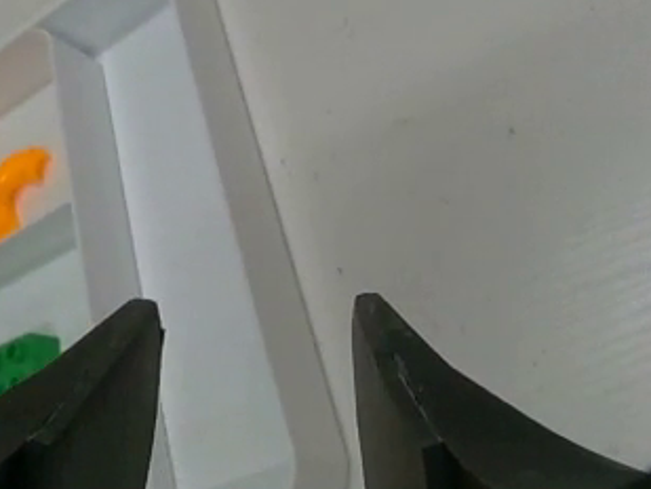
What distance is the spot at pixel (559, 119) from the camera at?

0.312 metres

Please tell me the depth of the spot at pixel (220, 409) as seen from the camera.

0.350 metres

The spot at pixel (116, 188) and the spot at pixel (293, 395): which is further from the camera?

The spot at pixel (116, 188)

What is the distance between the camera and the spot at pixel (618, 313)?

0.287 metres

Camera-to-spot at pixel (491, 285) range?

0.310 metres

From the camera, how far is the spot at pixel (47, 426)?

0.088 metres

